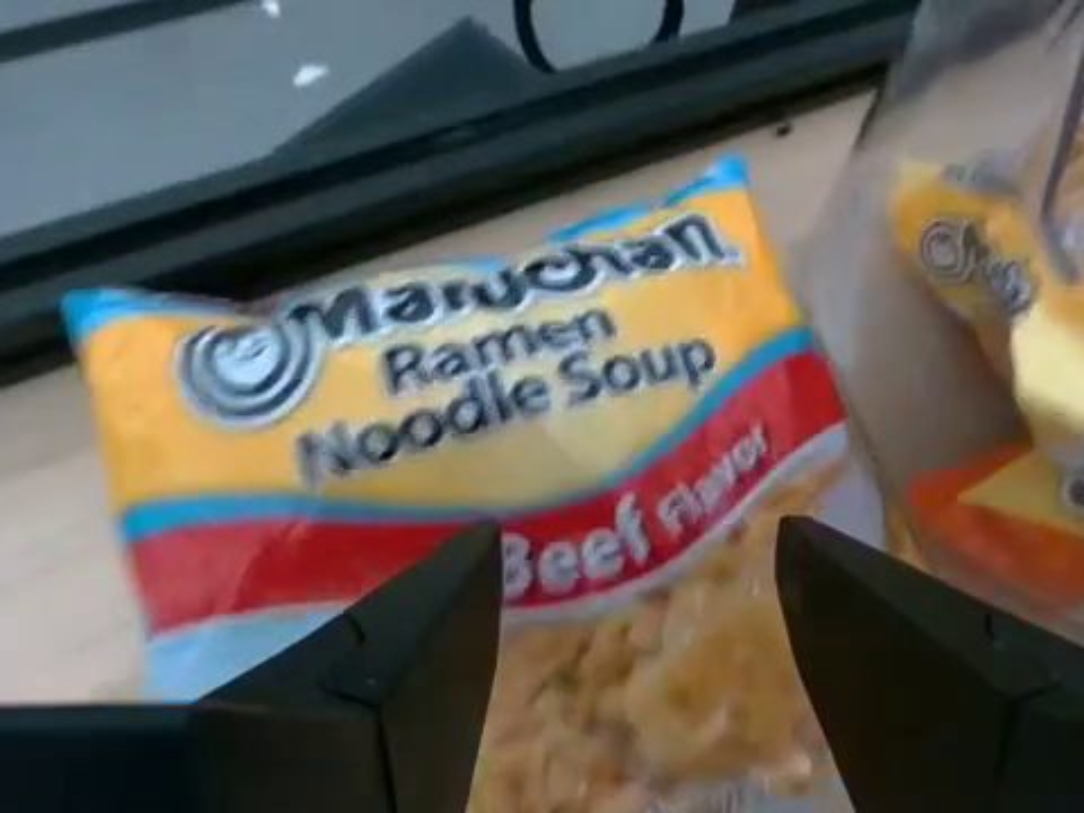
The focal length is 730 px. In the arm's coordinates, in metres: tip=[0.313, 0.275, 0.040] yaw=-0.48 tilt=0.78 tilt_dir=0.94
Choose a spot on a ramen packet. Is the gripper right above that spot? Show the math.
Ramen packet: at (493, 452)
Spot straight below the gripper: (622, 554)
Error right in the picture ≈ -0.022 m
Error up in the picture ≈ 0.016 m
Picture right, in the arm's axes = (cos(yaw), sin(yaw)) = (cos(-0.48), sin(-0.48)) = (0.887, -0.462)
Picture up, in the arm's axes = (-sin(yaw), cos(yaw)) = (0.462, 0.887)
Move = error right * picture right + error up * picture up = -0.022 * (0.887, -0.462) + 0.016 * (0.462, 0.887) = (-0.012, 0.024) m
New position = tip + move = (0.313, 0.275) + (-0.012, 0.024) = (0.301, 0.299) m
Distance to move = sqrt((-0.012)^2 + 0.024^2) = 0.027 m
Lined up (within 0.02 m)? 0.027 >= 0.02, so no
